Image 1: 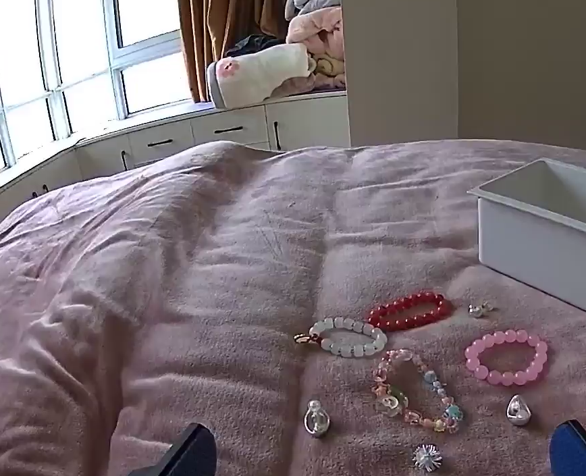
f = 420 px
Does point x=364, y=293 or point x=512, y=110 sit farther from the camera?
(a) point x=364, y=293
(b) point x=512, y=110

(b) point x=512, y=110

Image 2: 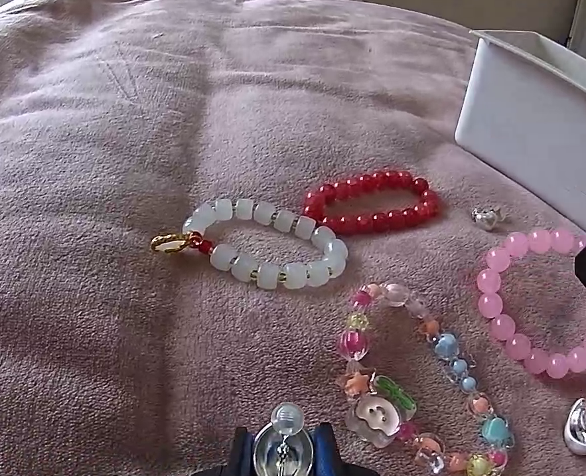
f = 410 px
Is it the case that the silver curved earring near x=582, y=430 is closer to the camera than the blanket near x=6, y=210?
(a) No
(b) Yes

(b) Yes

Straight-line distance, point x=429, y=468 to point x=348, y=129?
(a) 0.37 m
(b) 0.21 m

(b) 0.21 m

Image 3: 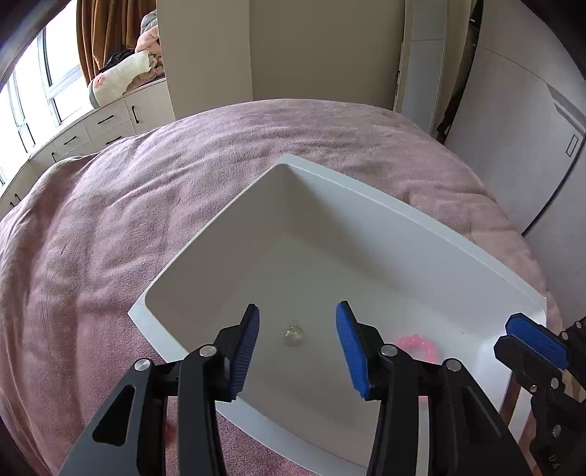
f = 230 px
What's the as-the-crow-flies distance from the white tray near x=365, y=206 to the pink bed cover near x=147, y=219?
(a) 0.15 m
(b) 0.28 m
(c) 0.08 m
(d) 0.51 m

(b) 0.28 m

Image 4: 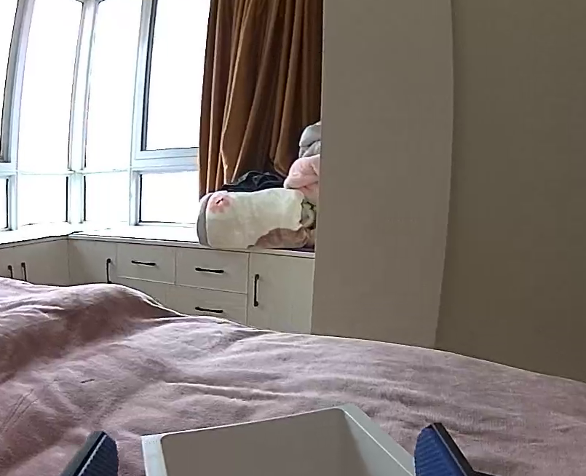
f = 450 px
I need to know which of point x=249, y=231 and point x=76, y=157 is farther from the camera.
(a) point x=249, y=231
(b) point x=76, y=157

(b) point x=76, y=157

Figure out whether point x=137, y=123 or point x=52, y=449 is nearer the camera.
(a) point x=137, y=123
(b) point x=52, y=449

(b) point x=52, y=449

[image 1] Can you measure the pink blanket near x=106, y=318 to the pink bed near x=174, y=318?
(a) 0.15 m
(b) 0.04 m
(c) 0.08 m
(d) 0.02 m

(c) 0.08 m

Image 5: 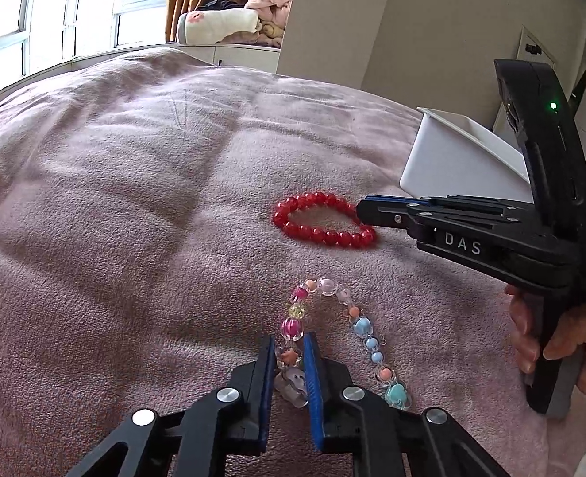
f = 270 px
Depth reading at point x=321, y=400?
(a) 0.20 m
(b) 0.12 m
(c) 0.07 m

(c) 0.07 m

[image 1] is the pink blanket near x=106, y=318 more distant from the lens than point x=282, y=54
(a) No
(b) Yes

(a) No

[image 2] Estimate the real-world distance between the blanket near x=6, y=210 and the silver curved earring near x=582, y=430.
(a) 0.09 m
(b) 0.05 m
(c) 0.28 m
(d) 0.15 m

(c) 0.28 m

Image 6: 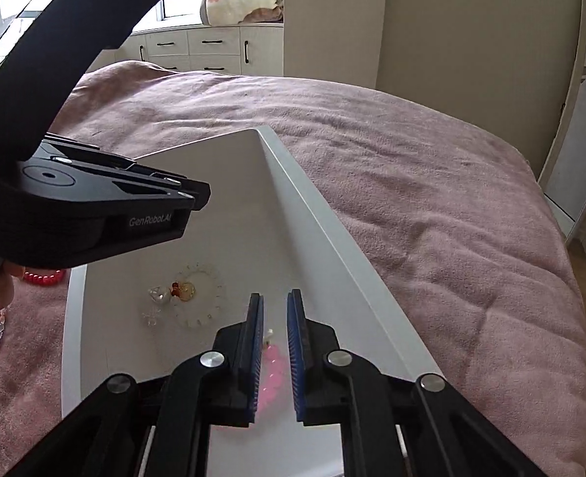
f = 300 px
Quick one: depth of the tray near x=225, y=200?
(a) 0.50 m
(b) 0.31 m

(b) 0.31 m

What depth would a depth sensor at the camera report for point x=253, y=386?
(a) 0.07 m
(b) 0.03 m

(a) 0.07 m

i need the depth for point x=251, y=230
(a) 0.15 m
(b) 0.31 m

(b) 0.31 m

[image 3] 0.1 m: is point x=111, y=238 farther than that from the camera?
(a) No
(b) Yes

(b) Yes

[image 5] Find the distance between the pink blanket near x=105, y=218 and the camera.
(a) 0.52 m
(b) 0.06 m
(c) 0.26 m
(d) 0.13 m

(d) 0.13 m

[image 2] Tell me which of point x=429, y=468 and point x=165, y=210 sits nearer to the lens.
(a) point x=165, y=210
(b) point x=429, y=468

(b) point x=429, y=468

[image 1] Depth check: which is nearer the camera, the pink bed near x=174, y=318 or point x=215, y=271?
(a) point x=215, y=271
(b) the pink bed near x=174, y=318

(b) the pink bed near x=174, y=318

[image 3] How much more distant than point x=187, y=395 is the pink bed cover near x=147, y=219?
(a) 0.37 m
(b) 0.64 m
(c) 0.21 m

(c) 0.21 m

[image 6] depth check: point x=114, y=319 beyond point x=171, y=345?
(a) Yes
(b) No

(b) No

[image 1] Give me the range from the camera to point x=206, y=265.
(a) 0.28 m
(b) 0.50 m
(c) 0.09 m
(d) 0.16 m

(b) 0.50 m

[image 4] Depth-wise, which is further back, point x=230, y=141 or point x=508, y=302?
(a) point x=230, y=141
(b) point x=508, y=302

(a) point x=230, y=141

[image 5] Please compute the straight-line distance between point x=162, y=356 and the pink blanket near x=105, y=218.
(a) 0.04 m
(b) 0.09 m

(b) 0.09 m

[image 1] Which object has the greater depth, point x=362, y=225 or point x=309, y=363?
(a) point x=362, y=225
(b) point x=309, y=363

(a) point x=362, y=225

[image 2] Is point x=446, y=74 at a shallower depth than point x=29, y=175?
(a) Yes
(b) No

(b) No

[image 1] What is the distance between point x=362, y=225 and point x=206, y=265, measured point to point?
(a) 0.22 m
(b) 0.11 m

(a) 0.22 m

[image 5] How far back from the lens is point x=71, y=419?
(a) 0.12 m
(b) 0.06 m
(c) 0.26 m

(b) 0.06 m

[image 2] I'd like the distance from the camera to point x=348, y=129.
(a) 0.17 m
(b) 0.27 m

(b) 0.27 m

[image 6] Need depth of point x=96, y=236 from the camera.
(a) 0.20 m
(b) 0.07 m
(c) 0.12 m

(b) 0.07 m

